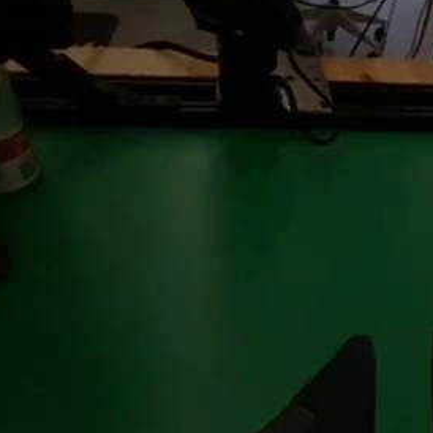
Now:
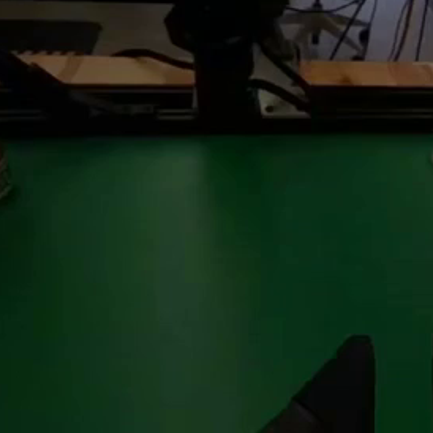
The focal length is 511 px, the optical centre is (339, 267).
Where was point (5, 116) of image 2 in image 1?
[31, 104]
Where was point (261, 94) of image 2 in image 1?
[283, 88]
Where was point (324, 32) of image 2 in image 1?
[340, 29]
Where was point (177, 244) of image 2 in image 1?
[200, 235]
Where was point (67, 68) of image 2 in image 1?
[91, 59]
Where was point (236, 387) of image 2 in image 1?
[258, 379]
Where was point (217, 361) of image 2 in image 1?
[239, 351]
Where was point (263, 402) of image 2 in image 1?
[284, 393]
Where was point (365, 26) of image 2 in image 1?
[382, 23]
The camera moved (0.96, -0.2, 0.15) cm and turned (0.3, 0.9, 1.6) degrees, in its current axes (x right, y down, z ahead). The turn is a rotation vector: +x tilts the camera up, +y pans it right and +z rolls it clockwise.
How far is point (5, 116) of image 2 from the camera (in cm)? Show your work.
Same point in image 1: (31, 104)
Lens distortion: too large to triangulate
Estimated depth ≈ 47.3 cm
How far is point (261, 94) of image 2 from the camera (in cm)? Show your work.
Same point in image 1: (283, 88)
Lens distortion: small
Corrected for the turn = (283, 88) rotated by (-0.3, -0.9, -1.6) degrees = (270, 92)
Parallax in x = 270 - 261 = 9 px, too small to triangulate
Estimated depth ≈ 52.1 cm
